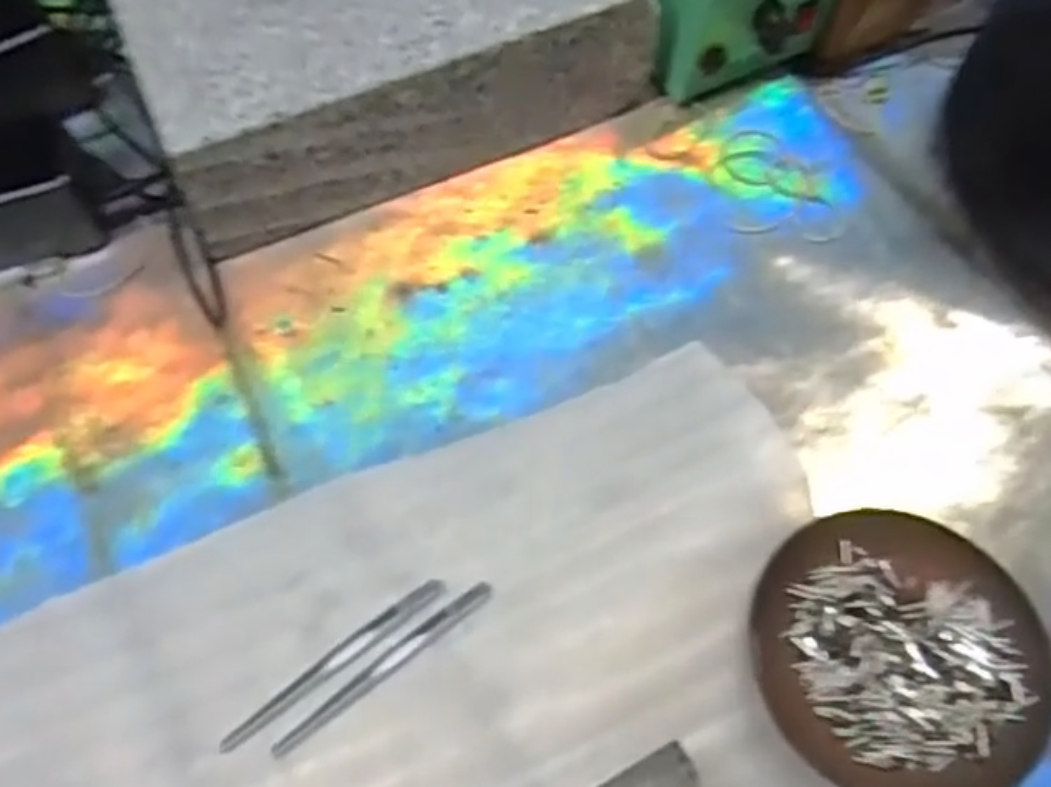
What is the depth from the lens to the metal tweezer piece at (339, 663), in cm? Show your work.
Edges: (219, 748), (441, 581)
Physical span parallel to the image plane ≈ 11.1 cm
Span in pixels = √((441 − 219)² + (748 − 581)²) = 278 px
Focal length ≈ 960 px
Depth = focal length × physical span / span in pixels = 960 × 11.1 / 278 = 38.3 cm
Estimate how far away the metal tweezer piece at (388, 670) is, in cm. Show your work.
Edges: (271, 754), (489, 585)
Physical span parallel to the image plane ≈ 11.0 cm
Span in pixels = √((489 − 271)² + (754 − 585)²) = 276 px
Depth = focal length × physical span / span in pixels = 960 × 11.0 / 276 = 38.3 cm
